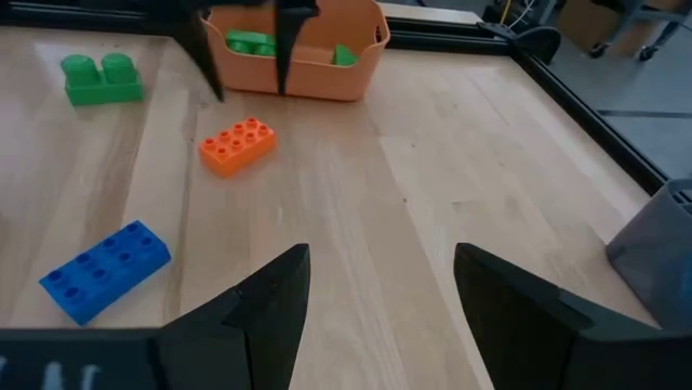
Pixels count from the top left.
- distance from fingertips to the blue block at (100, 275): 7.8 inches
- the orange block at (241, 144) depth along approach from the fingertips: 8.3 inches
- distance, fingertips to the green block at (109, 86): 14.2 inches
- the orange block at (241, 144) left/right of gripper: left
